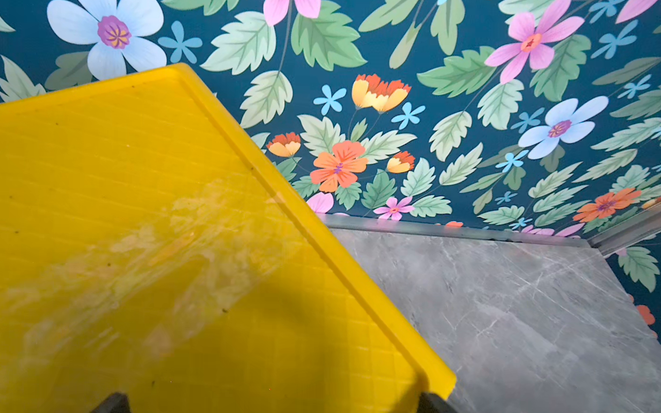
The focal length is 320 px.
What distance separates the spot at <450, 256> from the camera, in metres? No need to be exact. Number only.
0.51

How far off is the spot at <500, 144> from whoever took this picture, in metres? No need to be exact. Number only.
0.45

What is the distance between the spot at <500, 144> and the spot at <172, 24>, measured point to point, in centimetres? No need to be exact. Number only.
40

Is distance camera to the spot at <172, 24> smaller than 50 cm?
Yes

